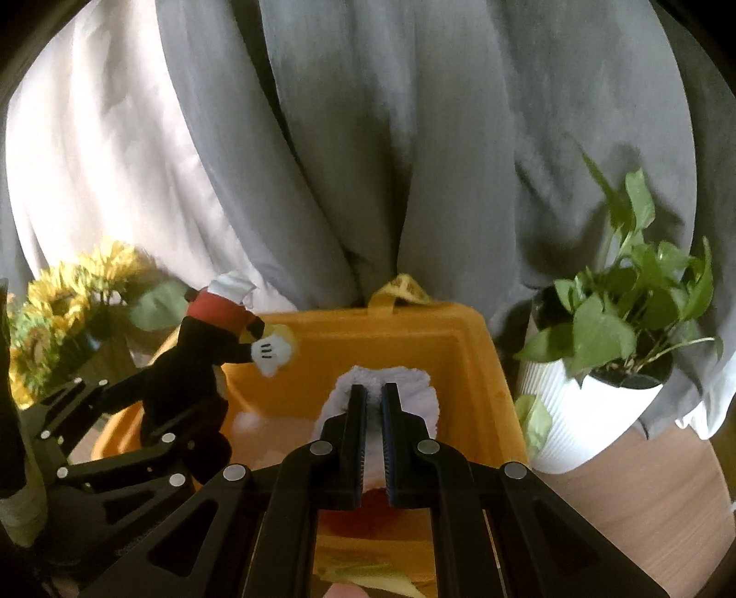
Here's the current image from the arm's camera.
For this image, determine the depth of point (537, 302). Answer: 20.3 centimetres
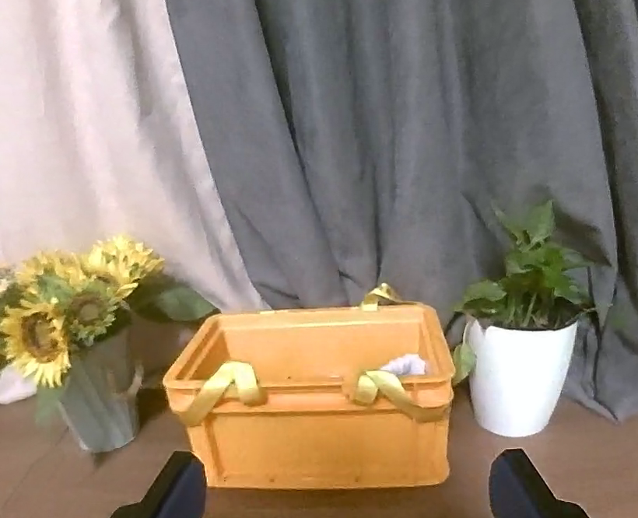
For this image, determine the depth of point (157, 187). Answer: 61.2 centimetres
